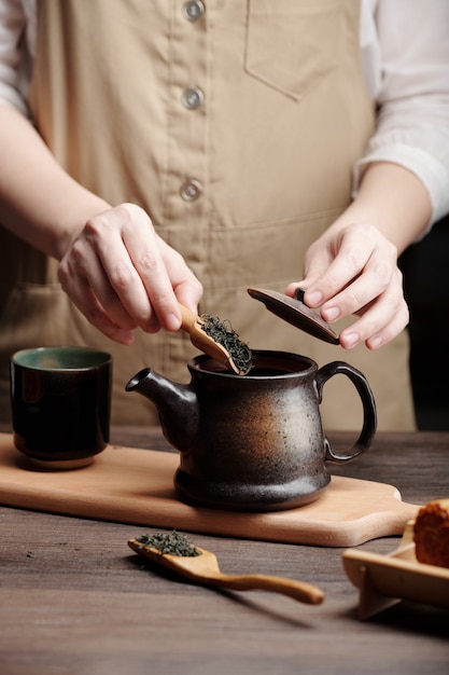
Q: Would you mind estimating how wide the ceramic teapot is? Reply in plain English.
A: I'd put it at 14.2cm.
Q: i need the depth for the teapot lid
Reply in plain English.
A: About 99.1cm from the camera.
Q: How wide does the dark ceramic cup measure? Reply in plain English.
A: 7.2cm, roughly.
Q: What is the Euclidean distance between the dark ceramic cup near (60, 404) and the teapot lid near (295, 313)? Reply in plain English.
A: Somewhere around 19.1cm.
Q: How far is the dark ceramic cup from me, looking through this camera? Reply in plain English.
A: That's 105.7cm.
